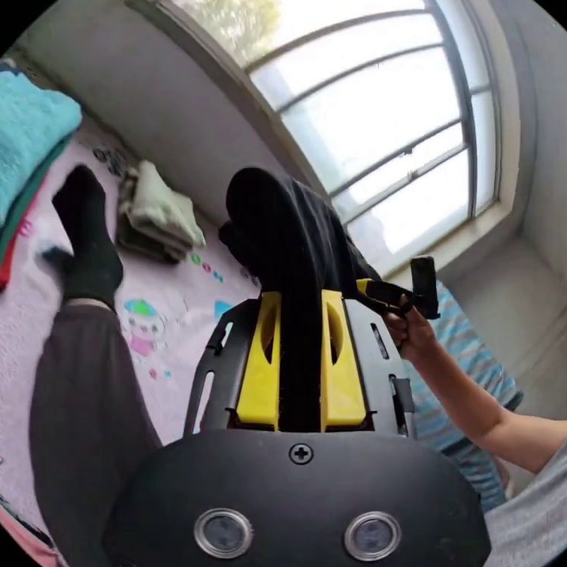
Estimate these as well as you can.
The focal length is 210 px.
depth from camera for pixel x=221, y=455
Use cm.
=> 4.4 cm
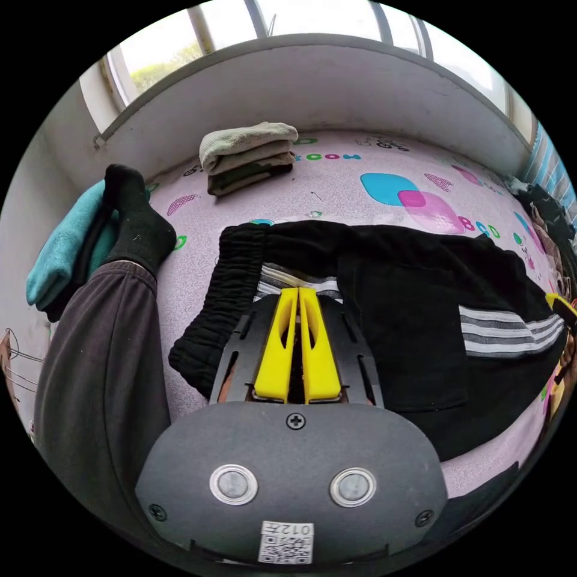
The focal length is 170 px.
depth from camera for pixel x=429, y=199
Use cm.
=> 31.5 cm
